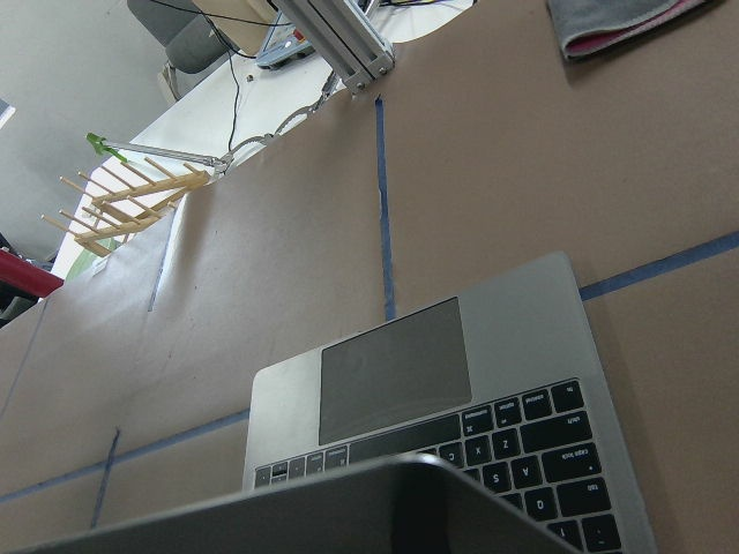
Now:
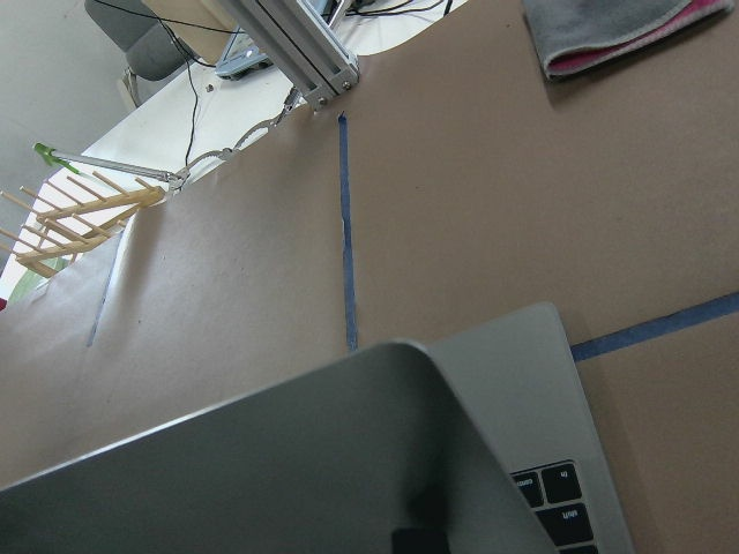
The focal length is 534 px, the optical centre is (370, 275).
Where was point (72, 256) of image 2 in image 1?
[124, 237]
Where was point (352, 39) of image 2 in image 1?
[386, 28]
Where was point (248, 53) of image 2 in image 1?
[287, 44]
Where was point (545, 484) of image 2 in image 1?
[554, 398]
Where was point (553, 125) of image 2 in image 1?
[570, 101]
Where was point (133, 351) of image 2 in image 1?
[191, 313]
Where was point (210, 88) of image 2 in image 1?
[250, 78]
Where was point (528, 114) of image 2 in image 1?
[547, 92]
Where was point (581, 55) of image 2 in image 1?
[596, 38]
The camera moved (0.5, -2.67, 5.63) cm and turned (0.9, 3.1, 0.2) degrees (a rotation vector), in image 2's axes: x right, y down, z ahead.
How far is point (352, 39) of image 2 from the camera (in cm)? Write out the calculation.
Match in image 1: (386, 28)
Lens distortion: small
Corrected for the turn = (386, 28) rotated by (-0.9, -3.1, -0.2) degrees = (356, 38)
Shift in x = 356 - 352 = 4 px, too small to triangulate
Depth ≈ 85.5 cm
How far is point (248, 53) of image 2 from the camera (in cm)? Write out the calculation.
Match in image 1: (287, 44)
Lens distortion: small
Corrected for the turn = (287, 44) rotated by (-0.9, -3.1, -0.2) degrees = (257, 52)
Shift in x = 257 - 248 = 9 px, too small to triangulate
Depth ≈ 103.9 cm
